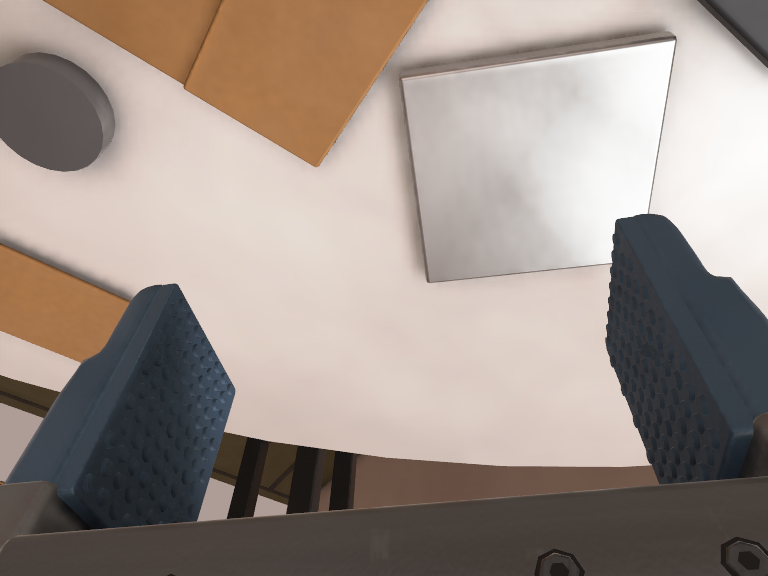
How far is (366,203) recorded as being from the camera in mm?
251

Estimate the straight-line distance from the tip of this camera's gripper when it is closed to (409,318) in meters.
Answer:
0.164

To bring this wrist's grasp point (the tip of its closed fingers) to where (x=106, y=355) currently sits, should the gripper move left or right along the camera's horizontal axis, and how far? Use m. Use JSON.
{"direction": "left", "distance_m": 0.058}

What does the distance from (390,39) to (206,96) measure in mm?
74

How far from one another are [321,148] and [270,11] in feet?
0.175

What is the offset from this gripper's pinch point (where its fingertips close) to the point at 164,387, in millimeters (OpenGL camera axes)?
(-49, -14, 16)

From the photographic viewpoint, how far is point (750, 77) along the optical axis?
21.3cm

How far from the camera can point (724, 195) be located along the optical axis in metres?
0.244

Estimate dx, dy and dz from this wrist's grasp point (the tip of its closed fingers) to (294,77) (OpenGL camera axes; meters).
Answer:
(-0.037, 0.086, -0.080)

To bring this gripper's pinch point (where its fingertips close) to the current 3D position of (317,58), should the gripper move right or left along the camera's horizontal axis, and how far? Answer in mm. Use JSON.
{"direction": "left", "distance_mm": 28}

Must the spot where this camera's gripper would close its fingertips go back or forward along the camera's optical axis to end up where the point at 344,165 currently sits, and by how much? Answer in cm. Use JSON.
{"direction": "forward", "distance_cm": 10.9}

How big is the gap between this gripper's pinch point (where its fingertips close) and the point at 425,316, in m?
0.163

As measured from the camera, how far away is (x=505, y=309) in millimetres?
289

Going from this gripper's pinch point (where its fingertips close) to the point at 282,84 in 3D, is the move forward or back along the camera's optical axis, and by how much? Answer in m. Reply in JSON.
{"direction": "forward", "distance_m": 0.082}

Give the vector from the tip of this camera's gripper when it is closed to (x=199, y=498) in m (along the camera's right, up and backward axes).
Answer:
(-0.044, -0.040, 0.008)

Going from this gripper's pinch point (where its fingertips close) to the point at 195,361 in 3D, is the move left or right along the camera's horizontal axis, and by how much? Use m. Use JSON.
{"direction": "left", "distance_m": 0.047}

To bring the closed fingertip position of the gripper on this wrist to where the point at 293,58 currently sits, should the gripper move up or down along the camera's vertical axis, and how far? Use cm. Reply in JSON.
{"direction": "up", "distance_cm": 9.1}

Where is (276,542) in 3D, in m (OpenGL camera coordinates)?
(-0.013, -0.030, -0.065)

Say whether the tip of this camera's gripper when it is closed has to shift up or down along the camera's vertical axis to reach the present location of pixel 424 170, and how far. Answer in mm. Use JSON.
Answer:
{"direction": "up", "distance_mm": 55}
